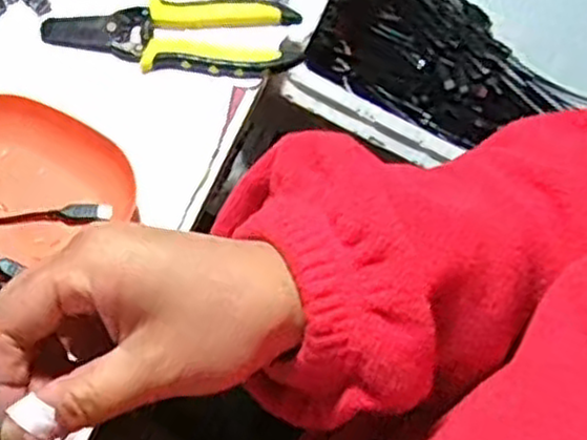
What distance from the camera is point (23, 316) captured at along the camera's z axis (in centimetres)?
27.8

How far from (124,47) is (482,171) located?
261 mm

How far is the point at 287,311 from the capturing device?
11.45 inches

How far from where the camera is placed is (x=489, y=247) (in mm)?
320

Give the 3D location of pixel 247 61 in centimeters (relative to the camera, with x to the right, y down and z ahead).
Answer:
(-3.0, -10.2, 50.3)

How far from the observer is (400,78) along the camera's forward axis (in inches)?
25.92

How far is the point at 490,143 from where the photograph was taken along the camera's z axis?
38.0 centimetres

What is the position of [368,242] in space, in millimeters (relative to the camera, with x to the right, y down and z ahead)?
(26, 8, 293)

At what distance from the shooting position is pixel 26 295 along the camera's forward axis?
0.912ft

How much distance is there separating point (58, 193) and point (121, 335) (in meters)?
0.206

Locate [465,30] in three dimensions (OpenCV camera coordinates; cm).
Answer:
(14.2, -15.8, 67.9)

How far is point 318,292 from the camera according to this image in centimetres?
29.2

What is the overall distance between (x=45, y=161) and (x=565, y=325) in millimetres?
306

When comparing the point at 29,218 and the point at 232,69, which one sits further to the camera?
the point at 232,69

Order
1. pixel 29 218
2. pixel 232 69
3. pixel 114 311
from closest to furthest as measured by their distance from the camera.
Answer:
pixel 114 311, pixel 29 218, pixel 232 69

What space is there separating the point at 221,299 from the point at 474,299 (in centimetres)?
10.1

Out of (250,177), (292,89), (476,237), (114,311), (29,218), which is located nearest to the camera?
(114,311)

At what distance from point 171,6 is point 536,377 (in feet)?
1.120

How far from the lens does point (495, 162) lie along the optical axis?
36.5 centimetres

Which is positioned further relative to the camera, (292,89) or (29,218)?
(292,89)

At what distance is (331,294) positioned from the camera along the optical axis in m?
0.292

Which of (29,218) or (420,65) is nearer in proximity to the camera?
(29,218)

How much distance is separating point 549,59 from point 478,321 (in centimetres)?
54.7
